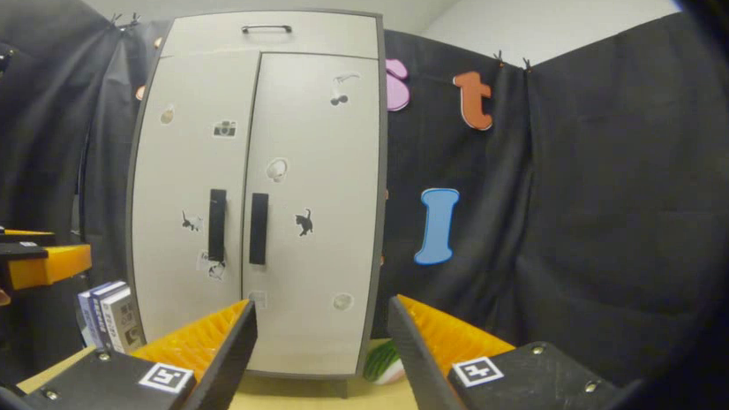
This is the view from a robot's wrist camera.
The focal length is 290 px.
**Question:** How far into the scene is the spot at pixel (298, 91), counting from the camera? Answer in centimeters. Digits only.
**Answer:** 51.2

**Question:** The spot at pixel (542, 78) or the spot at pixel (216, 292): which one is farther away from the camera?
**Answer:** spot at pixel (542, 78)

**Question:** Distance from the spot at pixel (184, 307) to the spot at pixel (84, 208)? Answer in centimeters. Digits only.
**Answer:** 68.0

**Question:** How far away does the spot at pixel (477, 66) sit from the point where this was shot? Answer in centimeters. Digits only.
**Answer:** 105.0

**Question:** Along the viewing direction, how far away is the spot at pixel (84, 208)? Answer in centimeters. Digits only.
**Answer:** 63.3

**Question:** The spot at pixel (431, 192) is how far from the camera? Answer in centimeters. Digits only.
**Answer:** 99.9

